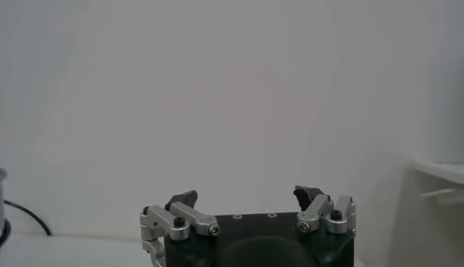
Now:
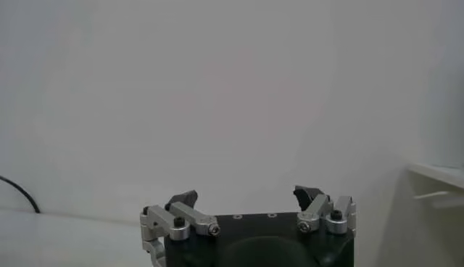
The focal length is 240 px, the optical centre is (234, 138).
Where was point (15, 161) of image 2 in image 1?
[24, 186]
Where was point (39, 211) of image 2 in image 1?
[50, 233]
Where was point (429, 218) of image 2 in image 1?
[436, 215]
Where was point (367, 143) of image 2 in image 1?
[368, 145]
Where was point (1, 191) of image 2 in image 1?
[12, 216]
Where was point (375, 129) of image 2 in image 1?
[375, 130]
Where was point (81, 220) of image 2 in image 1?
[92, 239]
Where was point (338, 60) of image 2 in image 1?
[334, 65]
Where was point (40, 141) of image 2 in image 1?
[46, 165]
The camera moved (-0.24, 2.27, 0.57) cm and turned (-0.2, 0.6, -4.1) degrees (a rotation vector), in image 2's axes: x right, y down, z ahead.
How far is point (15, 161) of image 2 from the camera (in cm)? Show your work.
Same point in image 1: (24, 186)
Lens distortion: small
Corrected for the turn = (24, 186) rotated by (0.2, -0.6, 4.1) degrees = (17, 170)
Parallax in y = 170 − 161 = 9 px, too small to triangulate
Depth ≈ 54.2 cm
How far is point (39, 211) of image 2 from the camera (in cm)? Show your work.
Same point in image 1: (50, 233)
Lens distortion: small
Corrected for the turn = (50, 233) rotated by (0.2, -0.6, 4.1) degrees = (40, 219)
Parallax in y = 219 − 211 = 8 px, too small to triangulate
Depth ≈ 56.6 cm
